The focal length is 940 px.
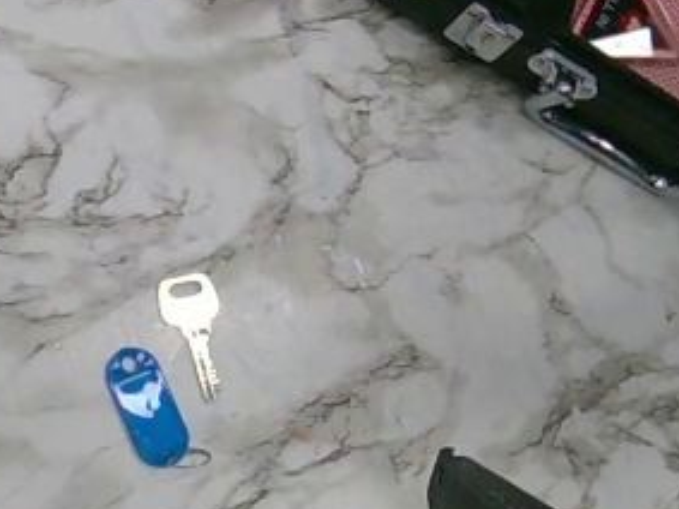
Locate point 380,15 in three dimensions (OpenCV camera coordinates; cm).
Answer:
(1.8, -11.3, 47.2)

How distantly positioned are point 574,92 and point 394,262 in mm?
121

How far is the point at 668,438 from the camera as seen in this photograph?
0.483 m

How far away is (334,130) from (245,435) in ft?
0.485

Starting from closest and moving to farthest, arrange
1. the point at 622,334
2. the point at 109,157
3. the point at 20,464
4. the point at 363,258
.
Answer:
the point at 20,464, the point at 109,157, the point at 363,258, the point at 622,334

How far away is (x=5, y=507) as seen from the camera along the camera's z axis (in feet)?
1.068

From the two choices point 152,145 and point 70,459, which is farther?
point 152,145

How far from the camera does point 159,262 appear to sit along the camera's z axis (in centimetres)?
38.2

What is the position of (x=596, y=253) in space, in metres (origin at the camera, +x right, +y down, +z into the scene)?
(0.126, 0.001, 0.494)

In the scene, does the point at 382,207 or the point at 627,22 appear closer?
the point at 382,207

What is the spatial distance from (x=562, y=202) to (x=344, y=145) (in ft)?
0.402

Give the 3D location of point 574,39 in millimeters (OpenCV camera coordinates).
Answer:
(105, -97, 462)

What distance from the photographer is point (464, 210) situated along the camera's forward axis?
0.463m

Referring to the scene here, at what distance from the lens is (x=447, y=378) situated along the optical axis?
1.417ft

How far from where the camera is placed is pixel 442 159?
1.525 feet

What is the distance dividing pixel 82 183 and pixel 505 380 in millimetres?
212

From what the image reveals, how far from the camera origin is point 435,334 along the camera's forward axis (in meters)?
0.435

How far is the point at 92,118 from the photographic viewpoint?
0.386m

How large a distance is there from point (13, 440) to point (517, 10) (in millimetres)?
293

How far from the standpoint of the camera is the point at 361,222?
17.07 inches

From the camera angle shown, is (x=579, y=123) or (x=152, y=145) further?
(x=579, y=123)

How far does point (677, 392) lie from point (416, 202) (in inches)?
6.65

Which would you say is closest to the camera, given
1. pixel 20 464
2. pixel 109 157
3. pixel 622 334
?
pixel 20 464
